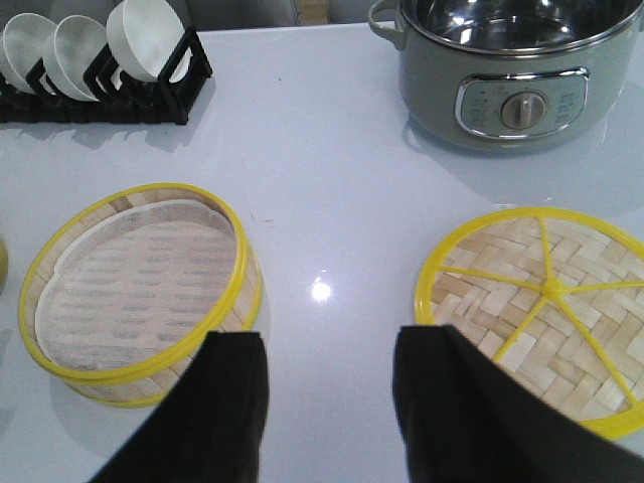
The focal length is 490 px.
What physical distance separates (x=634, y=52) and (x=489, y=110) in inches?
11.58

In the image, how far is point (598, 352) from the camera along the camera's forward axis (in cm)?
38.6

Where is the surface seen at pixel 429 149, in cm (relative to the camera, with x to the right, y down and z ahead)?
(13.2, -9.6, 59.1)

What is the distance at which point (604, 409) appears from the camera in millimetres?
372

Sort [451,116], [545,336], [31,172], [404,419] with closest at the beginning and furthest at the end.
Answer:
[404,419]
[545,336]
[451,116]
[31,172]

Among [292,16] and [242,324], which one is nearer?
[242,324]

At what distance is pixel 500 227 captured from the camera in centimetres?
48.1

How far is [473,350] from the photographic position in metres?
0.092

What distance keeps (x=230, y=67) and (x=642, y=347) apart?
63.6 cm

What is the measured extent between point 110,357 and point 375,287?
0.255 metres

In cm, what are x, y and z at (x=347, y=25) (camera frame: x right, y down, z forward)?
(4.5, -31.9, 77.7)

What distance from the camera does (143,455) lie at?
6.9 cm

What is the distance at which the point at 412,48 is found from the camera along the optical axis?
0.524 meters

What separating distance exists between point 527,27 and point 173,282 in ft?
1.641

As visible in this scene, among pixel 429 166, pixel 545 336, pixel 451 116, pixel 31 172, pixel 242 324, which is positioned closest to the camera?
pixel 545 336

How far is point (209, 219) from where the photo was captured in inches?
20.79

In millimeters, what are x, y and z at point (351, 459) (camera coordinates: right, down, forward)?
(26, 184, 400)

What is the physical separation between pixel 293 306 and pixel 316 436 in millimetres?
125

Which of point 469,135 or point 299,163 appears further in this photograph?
point 299,163

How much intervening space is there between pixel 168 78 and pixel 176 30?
0.096 meters

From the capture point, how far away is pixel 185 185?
529 millimetres

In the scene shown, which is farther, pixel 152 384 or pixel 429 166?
pixel 429 166

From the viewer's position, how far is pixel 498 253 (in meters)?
0.458
